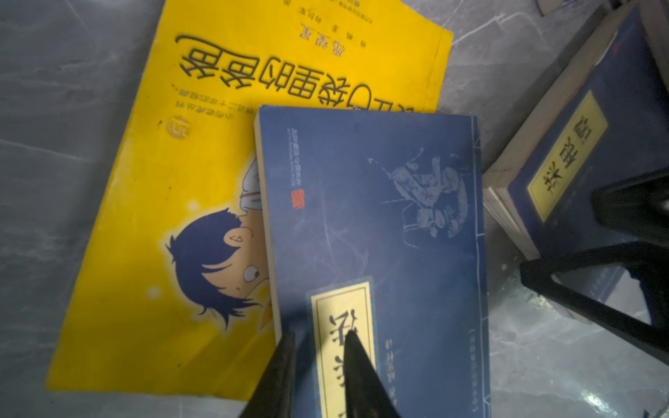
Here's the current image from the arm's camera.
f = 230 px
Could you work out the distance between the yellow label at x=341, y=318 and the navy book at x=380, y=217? 4.7 cm
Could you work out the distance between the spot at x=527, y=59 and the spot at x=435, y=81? 9.3 cm
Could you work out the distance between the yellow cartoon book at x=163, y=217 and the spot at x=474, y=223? 16.5 cm
